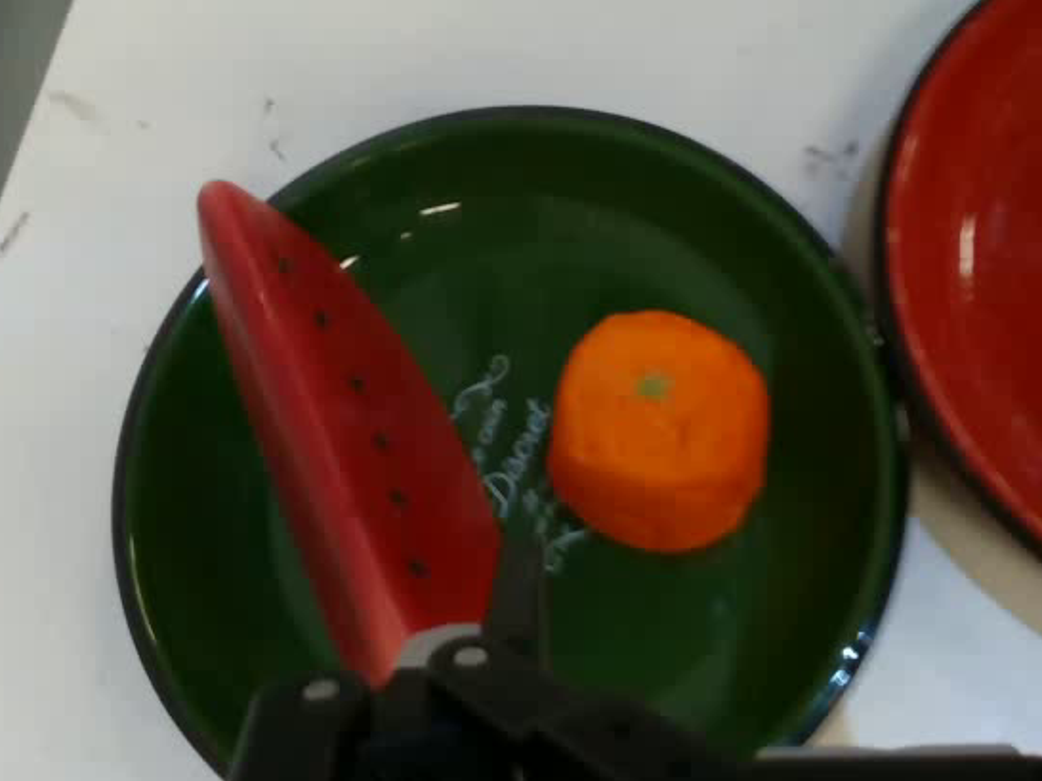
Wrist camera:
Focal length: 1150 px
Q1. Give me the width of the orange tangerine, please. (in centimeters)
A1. ~5.6 centimeters

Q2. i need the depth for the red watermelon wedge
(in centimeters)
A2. ~26.9 centimeters

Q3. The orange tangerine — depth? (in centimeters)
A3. ~29.2 centimeters

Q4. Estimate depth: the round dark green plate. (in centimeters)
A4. ~32.3 centimeters

